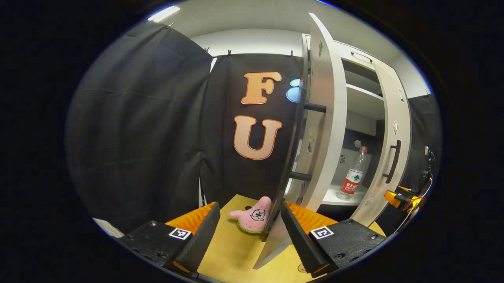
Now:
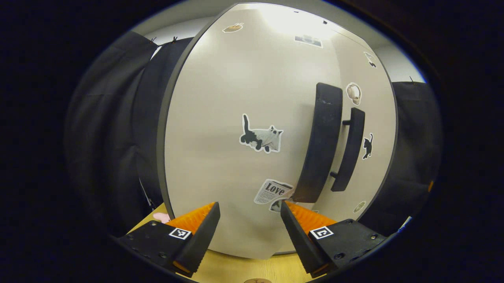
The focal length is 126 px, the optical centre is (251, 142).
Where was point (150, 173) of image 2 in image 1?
[211, 177]
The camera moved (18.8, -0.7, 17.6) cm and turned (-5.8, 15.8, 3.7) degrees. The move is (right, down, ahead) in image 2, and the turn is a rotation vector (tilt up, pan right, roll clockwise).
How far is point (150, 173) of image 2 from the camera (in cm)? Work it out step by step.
In image 1: (211, 177)
Lens distortion: too large to triangulate
Depth by eye ≈ 67.7 cm
